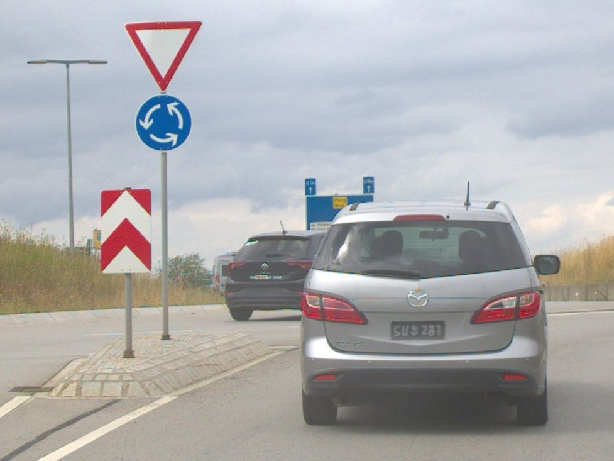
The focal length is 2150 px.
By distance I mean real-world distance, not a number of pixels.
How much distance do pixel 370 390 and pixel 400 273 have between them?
80 centimetres

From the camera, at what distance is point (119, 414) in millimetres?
17105

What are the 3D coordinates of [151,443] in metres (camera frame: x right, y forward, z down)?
(-1.07, 14.85, 1.46)

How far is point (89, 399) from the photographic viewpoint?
18.0 metres

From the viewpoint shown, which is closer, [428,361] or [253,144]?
[428,361]

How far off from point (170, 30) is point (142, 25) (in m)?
0.29

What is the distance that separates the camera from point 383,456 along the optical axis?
14042 millimetres

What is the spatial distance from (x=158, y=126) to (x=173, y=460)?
28.5 feet

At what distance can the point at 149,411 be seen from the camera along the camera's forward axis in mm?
17413

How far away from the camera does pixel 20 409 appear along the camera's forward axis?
17549mm

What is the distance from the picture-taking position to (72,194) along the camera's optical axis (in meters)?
19.3

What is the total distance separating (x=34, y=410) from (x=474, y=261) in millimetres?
4816

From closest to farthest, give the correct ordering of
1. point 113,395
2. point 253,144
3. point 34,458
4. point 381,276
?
point 34,458, point 381,276, point 113,395, point 253,144

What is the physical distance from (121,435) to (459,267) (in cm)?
280

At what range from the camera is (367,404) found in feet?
47.1

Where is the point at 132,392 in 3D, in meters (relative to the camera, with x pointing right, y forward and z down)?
(-1.46, 17.94, 1.34)

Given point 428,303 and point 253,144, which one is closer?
point 428,303

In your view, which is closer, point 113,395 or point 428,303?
point 428,303

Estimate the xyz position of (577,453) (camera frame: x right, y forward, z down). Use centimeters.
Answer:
(178, 1426, 146)

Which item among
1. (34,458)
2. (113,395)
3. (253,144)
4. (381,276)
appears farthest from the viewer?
(253,144)

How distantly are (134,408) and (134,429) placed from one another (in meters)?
1.90

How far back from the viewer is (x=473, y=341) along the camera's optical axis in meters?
14.4

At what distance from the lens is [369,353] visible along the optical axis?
14406 millimetres
